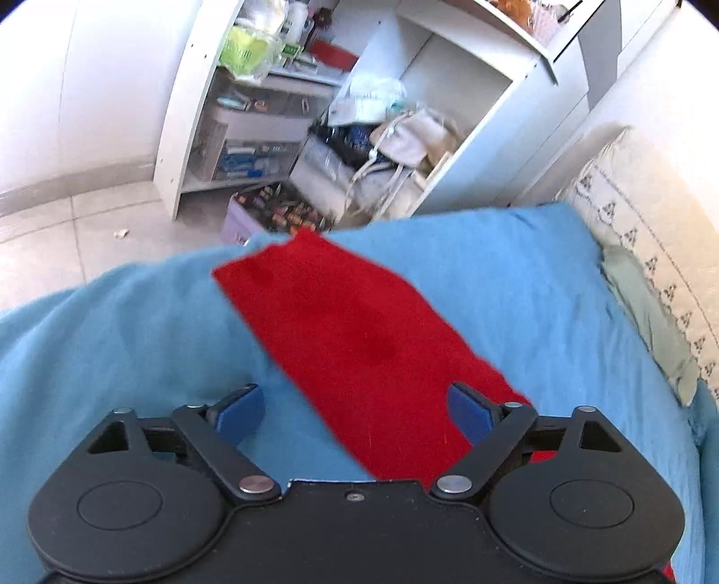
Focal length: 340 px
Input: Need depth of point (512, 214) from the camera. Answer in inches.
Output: 19.3 inches, roughly.
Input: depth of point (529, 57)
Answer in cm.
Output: I'd say 42.8 centimeters.
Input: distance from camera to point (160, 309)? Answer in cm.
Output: The camera is 13.7 centimeters from point (160, 309).
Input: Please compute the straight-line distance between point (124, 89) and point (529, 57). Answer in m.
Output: About 0.872 meters, straight-line.
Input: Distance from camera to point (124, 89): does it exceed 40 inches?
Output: no
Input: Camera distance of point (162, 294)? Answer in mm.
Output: Approximately 144 millimeters.
